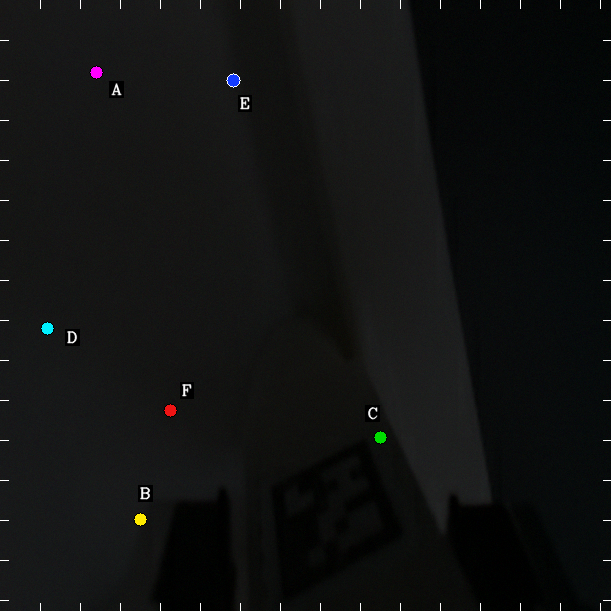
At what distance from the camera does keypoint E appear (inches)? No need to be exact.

It's about 5 in away.

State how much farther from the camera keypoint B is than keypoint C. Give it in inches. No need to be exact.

About 2 in further away.

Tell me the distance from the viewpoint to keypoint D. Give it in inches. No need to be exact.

About 5 in from the camera.

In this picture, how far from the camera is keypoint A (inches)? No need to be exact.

It's about 5 in away.

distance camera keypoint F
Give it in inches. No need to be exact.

Looks like 5 in.

